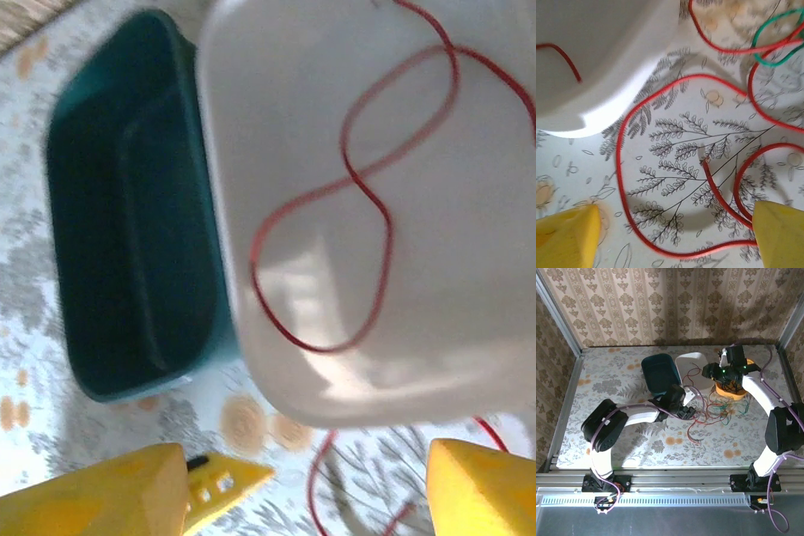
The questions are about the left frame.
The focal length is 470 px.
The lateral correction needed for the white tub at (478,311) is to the right.
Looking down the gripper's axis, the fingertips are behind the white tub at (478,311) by 13 centimetres.
